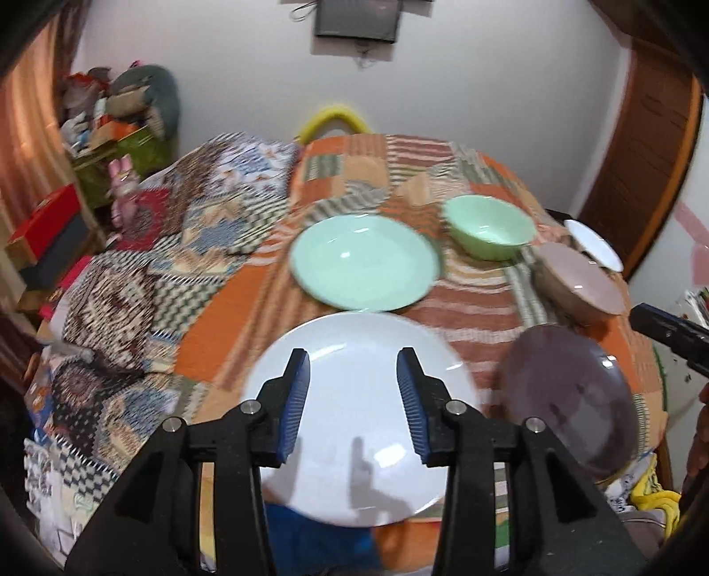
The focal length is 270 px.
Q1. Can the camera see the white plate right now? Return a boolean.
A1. true

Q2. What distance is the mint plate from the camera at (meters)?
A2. Maybe 0.356m.

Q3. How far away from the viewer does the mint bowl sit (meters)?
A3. Looks like 0.408m.

